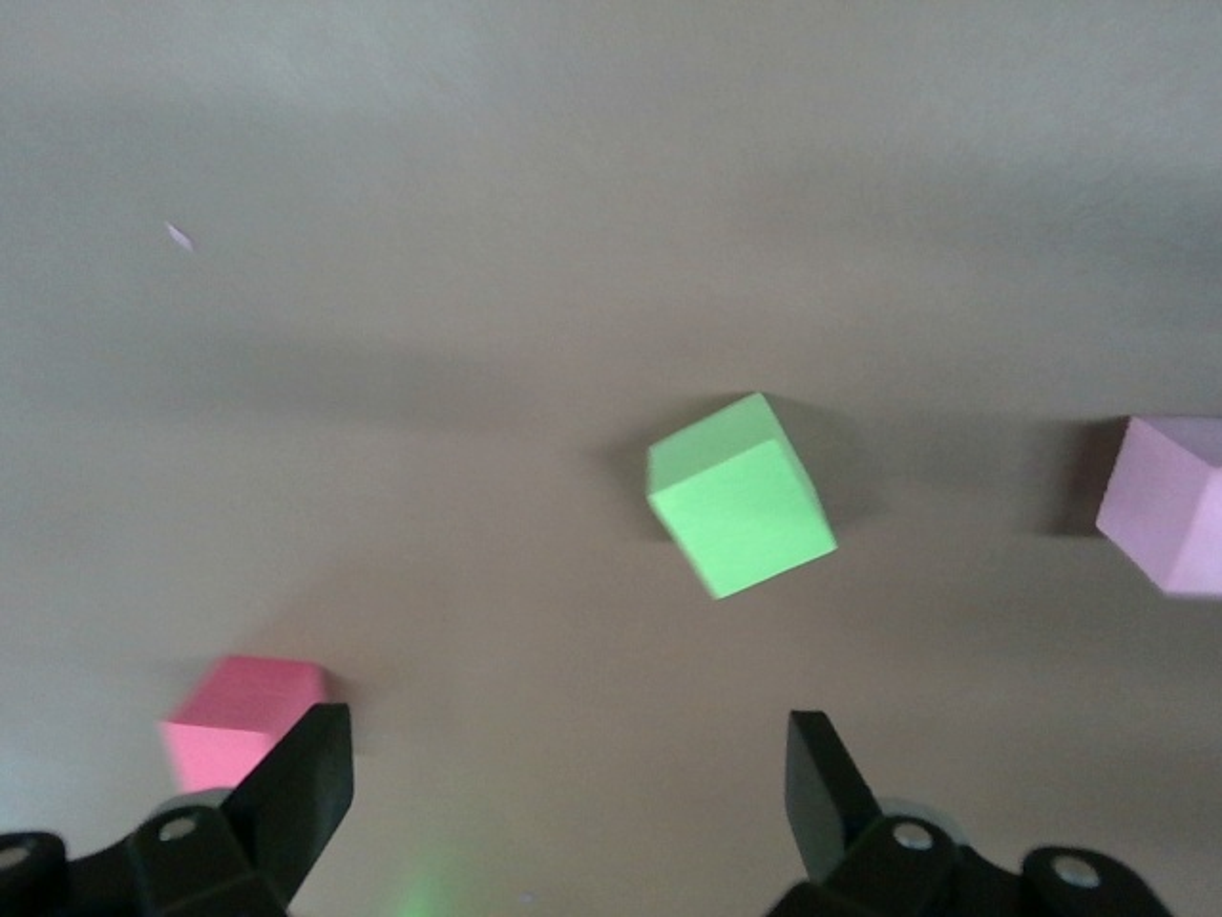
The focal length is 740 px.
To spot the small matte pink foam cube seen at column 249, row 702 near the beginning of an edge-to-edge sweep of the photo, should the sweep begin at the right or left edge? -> left
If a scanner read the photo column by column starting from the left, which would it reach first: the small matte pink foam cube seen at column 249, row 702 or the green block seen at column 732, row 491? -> the small matte pink foam cube
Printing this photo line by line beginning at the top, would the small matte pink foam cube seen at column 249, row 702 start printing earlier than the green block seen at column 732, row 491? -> no
